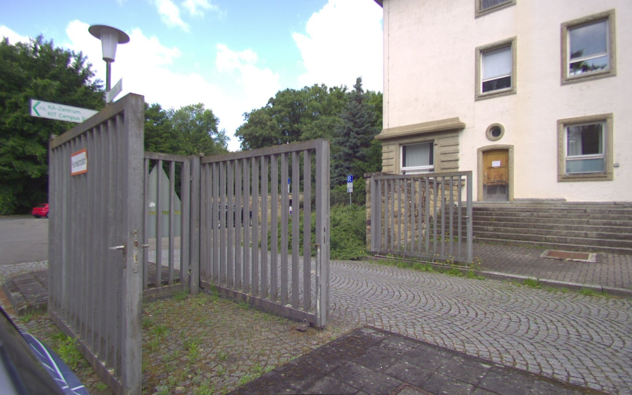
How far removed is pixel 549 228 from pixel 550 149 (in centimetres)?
384

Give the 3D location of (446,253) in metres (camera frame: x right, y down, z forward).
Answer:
(3.33, 1.37, 8.06)

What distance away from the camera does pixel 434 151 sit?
50.5ft

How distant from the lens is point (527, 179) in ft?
41.9

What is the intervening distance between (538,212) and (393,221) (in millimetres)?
5735

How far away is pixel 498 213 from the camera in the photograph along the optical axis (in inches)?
455

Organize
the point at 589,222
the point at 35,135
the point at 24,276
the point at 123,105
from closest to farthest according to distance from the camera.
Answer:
the point at 123,105, the point at 24,276, the point at 589,222, the point at 35,135

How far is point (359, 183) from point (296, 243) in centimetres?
1164

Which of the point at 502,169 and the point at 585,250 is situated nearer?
the point at 585,250

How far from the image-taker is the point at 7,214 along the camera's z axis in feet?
111

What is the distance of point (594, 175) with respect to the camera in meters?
11.4

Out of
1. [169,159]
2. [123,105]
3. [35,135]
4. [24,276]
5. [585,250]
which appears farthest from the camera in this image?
[169,159]

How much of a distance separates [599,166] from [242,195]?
1301 centimetres

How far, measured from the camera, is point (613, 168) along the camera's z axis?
1111 cm

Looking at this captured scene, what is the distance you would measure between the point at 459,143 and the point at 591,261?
7.71 meters

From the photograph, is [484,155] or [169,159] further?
[169,159]

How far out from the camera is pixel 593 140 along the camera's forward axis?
16551 mm

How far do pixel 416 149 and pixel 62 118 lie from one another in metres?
14.6

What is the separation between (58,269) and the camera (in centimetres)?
749

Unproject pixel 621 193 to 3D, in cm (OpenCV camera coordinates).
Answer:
(1040, -9, 1100)

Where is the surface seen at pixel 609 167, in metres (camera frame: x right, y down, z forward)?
(10.20, -0.98, 11.23)

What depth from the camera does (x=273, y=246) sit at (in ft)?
37.8

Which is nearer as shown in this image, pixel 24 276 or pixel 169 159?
pixel 24 276
